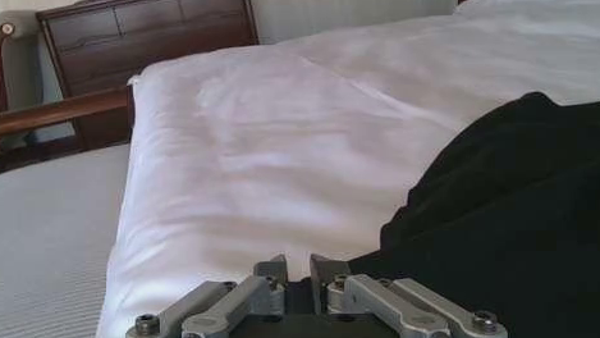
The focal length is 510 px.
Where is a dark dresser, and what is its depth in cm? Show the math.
Pixel: (104, 40)
Endpoints: (51, 55), (251, 10)
Span in the image = sqrt((251 - 51)^2 + (55 - 10)^2) = 205 px
Actual span ≈ 112.2 cm
Distance from the camera = focal length * actual span / span in the image = 510 * 112.2 / 205 = 279.1 cm
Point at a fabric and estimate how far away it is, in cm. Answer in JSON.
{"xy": [288, 147], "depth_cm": 51.3}
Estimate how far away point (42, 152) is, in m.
3.092
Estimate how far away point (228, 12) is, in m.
2.851
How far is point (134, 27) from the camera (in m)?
2.764
